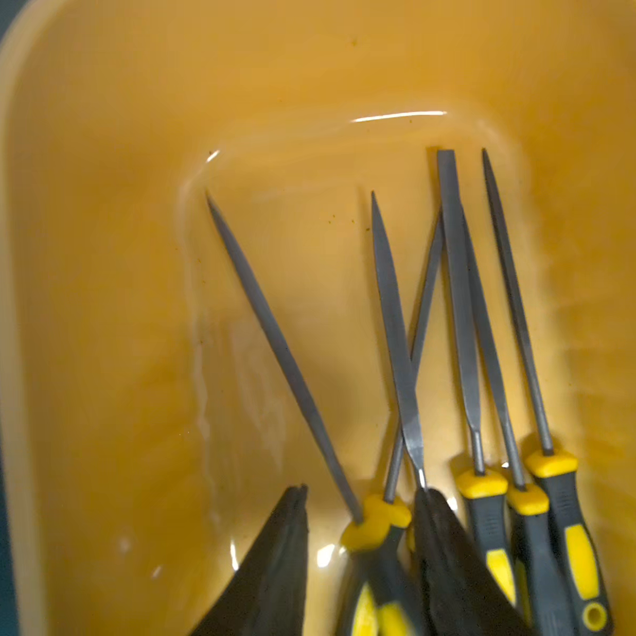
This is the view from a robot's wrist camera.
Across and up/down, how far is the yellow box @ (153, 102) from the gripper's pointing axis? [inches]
Move 2.5 in left and 3.6 in up.
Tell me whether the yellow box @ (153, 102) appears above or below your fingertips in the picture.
In the picture, the yellow box @ (153, 102) is above the fingertips.
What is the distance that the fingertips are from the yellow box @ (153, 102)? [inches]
About 5.0 in straight-line.
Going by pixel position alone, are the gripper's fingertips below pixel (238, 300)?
Yes.
